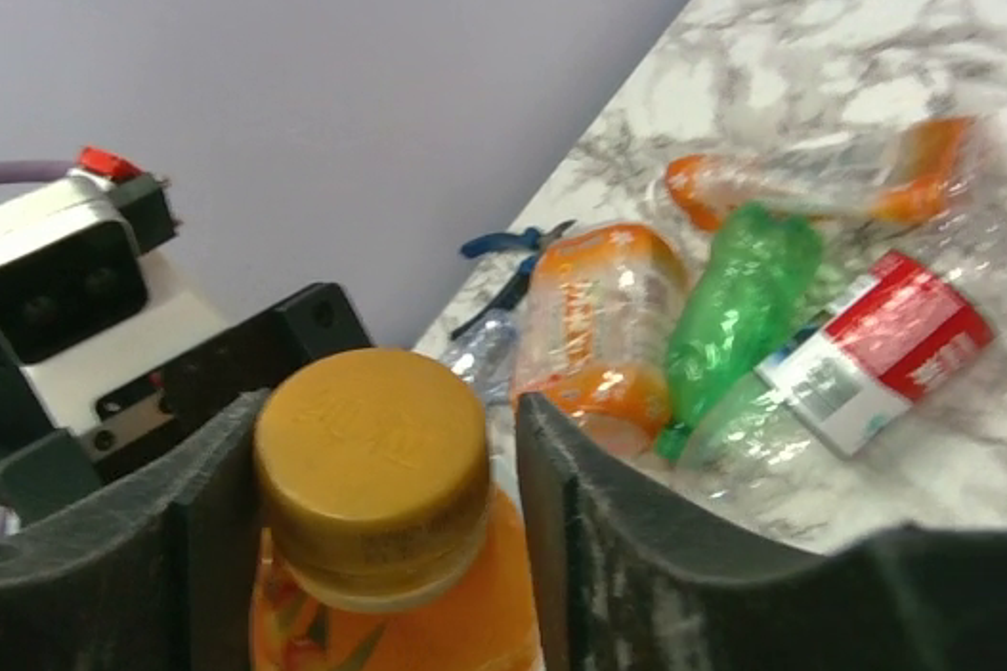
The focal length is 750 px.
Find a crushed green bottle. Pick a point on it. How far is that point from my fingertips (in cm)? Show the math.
Where the fingertips would meet: at (400, 410), depth ≈ 14.9 cm
Crushed green bottle: at (740, 314), depth ≈ 42.8 cm
Ahead = object depth - fingertip depth = 42.8 - 14.9 = 27.9 cm
Right of the fingertips ≈ 18.4 cm
Down from the fingertips ≈ -1.8 cm
Distance = √(ahead² + right² + down²) = √(27.9² + 18.4² + (-1.8)²) = 33.5 cm
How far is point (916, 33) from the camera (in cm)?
49.3
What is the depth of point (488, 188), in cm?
75.7
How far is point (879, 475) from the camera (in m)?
0.376
